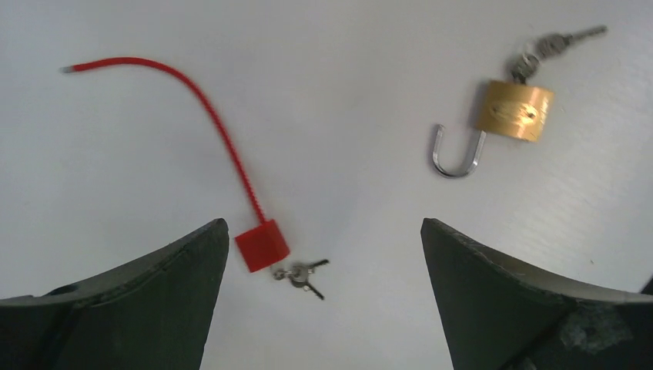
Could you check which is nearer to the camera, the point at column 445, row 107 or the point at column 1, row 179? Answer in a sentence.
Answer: It's the point at column 445, row 107.
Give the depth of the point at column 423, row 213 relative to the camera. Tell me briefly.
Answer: 23.6 cm, roughly.
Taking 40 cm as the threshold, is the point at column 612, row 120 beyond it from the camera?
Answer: no
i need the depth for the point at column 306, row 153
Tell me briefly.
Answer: Around 25.3 cm.
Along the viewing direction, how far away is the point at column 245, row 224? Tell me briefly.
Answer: Estimated at 27.7 cm.
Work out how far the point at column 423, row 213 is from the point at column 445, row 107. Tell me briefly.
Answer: Roughly 7.4 cm in a straight line.
